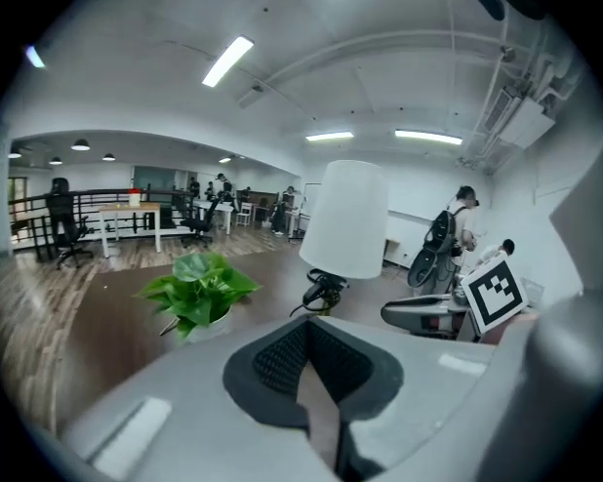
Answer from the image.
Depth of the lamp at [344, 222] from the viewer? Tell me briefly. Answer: Looks like 21 centimetres.
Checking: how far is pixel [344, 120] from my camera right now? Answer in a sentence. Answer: That's 276 centimetres.
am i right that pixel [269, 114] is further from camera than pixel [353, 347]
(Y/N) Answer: Y.
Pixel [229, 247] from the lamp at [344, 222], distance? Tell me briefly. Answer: Around 298 centimetres, point to point.
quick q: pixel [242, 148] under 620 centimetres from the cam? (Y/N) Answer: Y.
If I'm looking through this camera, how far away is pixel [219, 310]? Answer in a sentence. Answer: It's about 22 centimetres away.
